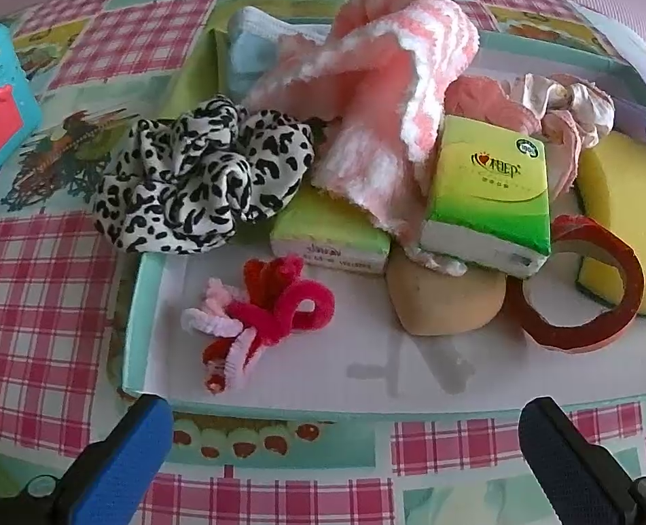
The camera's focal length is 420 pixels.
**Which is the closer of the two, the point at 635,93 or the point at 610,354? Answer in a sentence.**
Checking the point at 635,93 against the point at 610,354, the one with less depth is the point at 610,354.

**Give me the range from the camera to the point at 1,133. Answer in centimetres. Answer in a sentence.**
The depth of the point at 1,133 is 20.4 centimetres.

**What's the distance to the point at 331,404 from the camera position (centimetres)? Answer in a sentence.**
Measured from the camera, the point at 331,404 is 15.1 centimetres away.

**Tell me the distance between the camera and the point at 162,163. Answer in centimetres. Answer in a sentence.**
In this image, the depth of the point at 162,163 is roughly 14.9 centimetres.

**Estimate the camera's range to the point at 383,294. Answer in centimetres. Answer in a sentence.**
The depth of the point at 383,294 is 17.1 centimetres.

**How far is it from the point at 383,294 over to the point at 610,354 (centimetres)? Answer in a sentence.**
The point at 383,294 and the point at 610,354 sit about 11.0 centimetres from each other.

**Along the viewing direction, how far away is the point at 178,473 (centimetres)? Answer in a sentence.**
The camera is separated from the point at 178,473 by 13.8 centimetres.

